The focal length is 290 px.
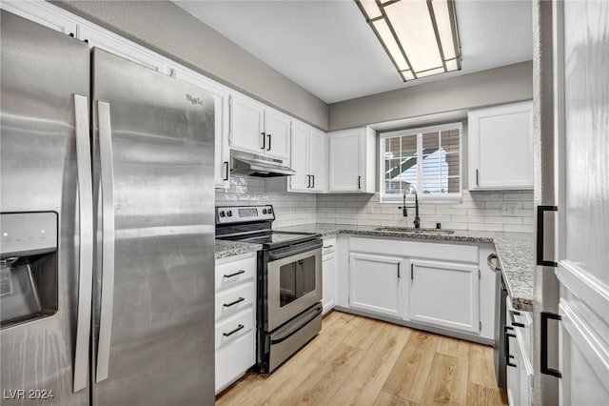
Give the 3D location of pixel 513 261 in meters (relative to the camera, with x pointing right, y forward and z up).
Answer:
(1.10, 1.55, -0.31)

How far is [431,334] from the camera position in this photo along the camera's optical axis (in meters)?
2.72

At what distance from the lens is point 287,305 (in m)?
2.28

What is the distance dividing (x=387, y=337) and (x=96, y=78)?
2.75 metres

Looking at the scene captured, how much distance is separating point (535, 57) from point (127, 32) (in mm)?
1870

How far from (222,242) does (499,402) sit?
6.72 ft

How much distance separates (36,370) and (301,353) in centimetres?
185

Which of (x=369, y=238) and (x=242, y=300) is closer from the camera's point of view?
(x=242, y=300)

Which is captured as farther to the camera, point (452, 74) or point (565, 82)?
point (452, 74)

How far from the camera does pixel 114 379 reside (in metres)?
1.08

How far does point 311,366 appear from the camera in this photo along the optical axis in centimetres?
221

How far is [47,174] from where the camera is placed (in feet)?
2.93

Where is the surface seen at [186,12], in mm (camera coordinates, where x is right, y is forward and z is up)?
(-779, 1935, 1248)

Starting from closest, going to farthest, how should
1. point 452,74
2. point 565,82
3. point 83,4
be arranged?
point 565,82 → point 83,4 → point 452,74

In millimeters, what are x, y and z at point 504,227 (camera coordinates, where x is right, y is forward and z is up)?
(1983, 2912, -240)

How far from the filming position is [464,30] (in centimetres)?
215

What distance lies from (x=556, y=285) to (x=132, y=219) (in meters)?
1.35

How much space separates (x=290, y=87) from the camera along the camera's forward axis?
302cm

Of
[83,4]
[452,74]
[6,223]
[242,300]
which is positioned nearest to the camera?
[6,223]

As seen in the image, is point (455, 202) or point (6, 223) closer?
point (6, 223)

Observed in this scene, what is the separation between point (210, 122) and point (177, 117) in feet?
0.65

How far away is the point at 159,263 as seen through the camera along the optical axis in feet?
4.06

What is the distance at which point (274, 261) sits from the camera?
214 cm
